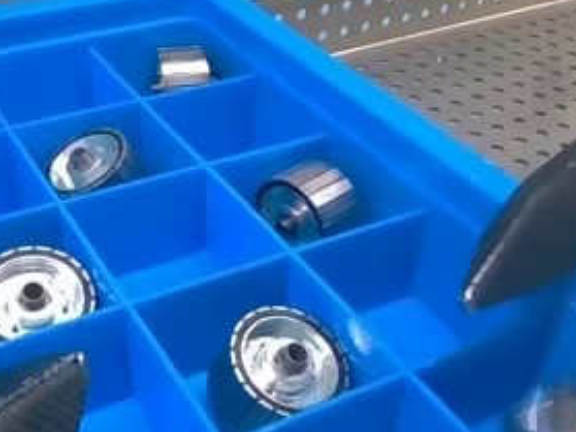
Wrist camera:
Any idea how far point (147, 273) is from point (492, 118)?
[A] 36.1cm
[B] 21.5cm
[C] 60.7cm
[B] 21.5cm
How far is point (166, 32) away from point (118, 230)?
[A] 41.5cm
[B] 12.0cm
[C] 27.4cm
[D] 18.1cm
[B] 12.0cm
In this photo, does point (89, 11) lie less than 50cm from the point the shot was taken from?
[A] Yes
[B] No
[A] Yes
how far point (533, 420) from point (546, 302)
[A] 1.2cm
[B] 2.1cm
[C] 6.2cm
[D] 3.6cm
[D] 3.6cm
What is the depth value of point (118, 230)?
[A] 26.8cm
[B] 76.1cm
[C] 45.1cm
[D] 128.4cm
[A] 26.8cm
